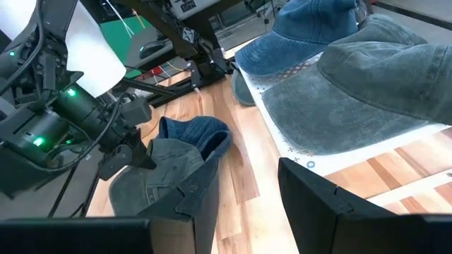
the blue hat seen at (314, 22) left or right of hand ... Right.
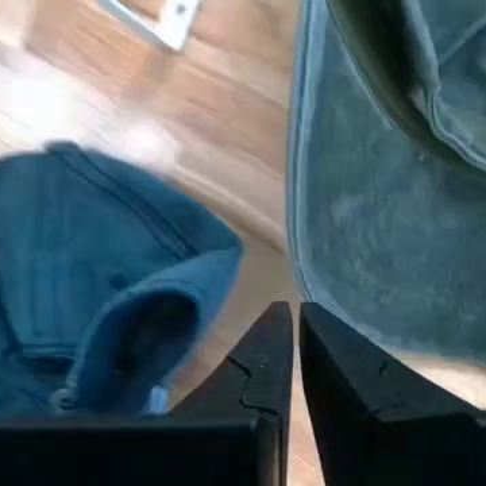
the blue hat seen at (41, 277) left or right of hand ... Left.
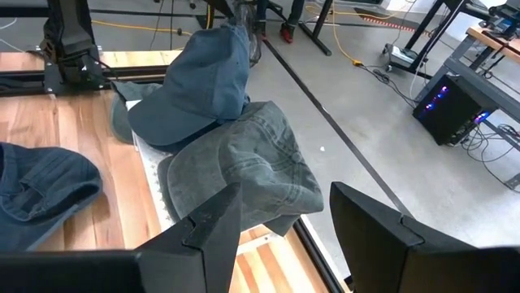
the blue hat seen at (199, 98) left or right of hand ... Left.
